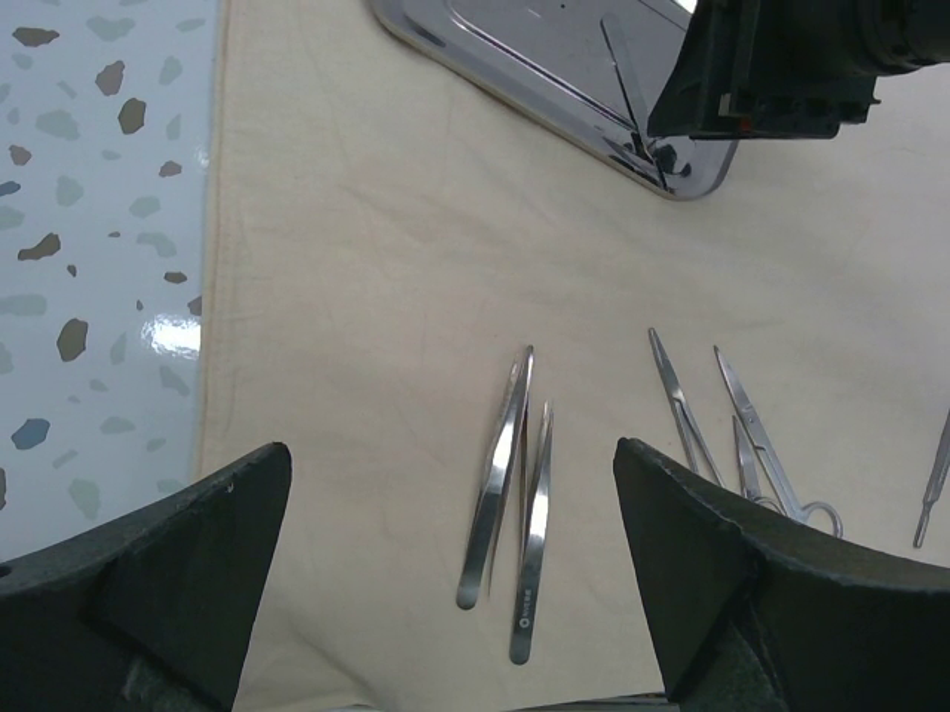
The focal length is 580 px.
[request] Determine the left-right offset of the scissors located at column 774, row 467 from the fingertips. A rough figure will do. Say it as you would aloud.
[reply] right by eighteen centimetres
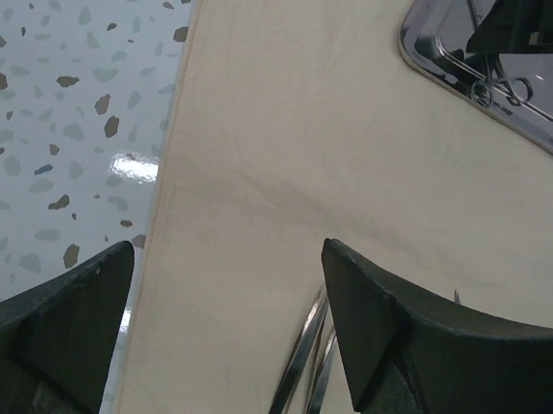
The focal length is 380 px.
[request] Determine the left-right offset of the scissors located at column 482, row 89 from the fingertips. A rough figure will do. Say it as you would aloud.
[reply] right by twenty-four centimetres
